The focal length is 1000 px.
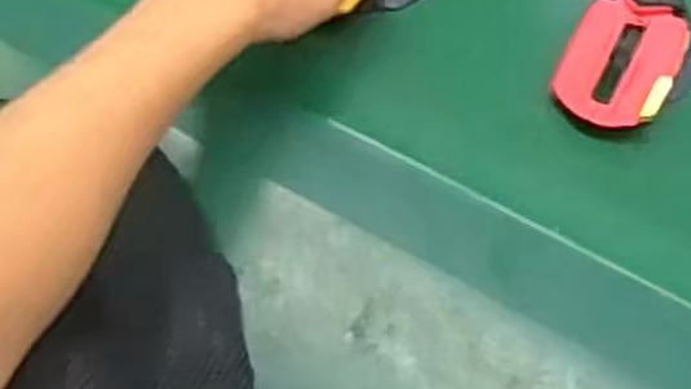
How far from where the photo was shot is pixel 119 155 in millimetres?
425

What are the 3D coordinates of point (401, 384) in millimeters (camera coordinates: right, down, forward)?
(28, 97, 506)

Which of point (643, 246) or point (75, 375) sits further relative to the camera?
point (643, 246)

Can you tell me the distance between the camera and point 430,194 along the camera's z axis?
55.2cm

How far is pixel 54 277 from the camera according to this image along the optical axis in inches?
15.33

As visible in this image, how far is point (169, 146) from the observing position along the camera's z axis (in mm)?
559

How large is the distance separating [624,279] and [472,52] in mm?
162

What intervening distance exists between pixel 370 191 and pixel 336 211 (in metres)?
0.022

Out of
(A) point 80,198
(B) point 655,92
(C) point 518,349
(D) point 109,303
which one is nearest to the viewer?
(A) point 80,198

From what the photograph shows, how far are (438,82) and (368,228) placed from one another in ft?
0.349

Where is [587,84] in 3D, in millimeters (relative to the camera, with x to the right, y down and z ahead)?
(139, -63, 579)

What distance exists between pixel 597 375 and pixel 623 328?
2.09 inches

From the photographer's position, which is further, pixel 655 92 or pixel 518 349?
pixel 655 92

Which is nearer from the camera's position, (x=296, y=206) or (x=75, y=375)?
(x=75, y=375)

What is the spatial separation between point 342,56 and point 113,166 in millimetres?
211

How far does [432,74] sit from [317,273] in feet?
0.480

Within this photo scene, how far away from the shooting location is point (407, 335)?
0.518 metres

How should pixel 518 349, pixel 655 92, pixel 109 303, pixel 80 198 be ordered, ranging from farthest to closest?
pixel 655 92, pixel 518 349, pixel 109 303, pixel 80 198

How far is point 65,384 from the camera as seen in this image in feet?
1.420

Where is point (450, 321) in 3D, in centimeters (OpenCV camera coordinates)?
(5.5, 6.7, 52.2)

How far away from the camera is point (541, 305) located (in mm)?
556

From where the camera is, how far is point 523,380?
507 millimetres

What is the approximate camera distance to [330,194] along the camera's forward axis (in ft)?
1.788
